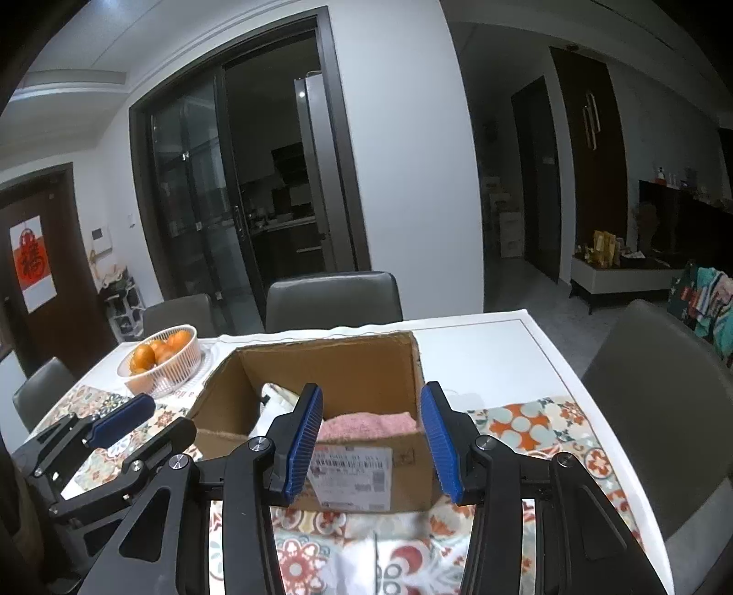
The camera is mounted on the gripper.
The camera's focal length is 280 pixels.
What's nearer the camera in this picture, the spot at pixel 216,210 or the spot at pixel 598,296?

It's the spot at pixel 216,210.

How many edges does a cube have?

A cube has twelve edges.

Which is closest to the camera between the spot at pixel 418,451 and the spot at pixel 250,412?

The spot at pixel 418,451.

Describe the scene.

A robot gripper with blue pads faces a cardboard box on a dining table in a home. A basket of fruit sits on the table, with dark chairs around it. Behind are a glass sliding door, a white wall and a dim room with a low cabinet.

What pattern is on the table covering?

It has a colourful pattern of floral and circular motifs in red, orange and grey-green tones.

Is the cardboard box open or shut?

The cardboard box is open at the top.

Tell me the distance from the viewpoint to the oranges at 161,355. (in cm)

It's roughly 55.4 centimetres from the lens.

